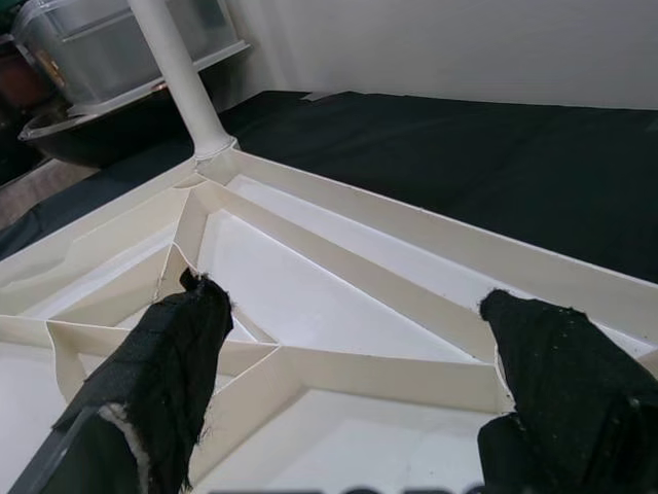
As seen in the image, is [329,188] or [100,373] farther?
[329,188]

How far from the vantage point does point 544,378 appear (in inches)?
3.00

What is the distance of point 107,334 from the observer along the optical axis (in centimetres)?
26.3

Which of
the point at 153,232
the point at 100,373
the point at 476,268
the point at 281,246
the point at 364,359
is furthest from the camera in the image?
the point at 153,232

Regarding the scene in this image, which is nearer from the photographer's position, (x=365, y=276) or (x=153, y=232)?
(x=365, y=276)

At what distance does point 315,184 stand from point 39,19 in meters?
0.51

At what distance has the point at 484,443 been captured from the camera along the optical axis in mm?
92

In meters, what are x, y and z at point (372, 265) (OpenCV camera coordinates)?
(0.024, 0.009, 0.248)

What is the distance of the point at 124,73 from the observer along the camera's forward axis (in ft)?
2.02

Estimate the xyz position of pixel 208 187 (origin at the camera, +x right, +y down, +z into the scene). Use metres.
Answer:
(-0.121, -0.060, 0.413)

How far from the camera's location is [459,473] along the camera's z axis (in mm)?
160

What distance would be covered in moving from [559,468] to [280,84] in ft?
2.44

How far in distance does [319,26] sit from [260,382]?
53.7 centimetres

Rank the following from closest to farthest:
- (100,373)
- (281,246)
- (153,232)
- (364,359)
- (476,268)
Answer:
1. (100,373)
2. (364,359)
3. (476,268)
4. (281,246)
5. (153,232)

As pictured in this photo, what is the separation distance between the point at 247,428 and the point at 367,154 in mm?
292

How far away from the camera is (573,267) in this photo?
0.19 meters

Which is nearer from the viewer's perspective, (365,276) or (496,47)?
(365,276)

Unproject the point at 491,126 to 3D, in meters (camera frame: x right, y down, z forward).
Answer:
(0.149, -0.115, 0.394)

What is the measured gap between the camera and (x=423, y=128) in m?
0.43

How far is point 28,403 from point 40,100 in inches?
33.73

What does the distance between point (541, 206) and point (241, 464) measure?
9.33 inches

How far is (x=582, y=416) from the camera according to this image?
66 millimetres

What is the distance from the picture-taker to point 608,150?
309 mm
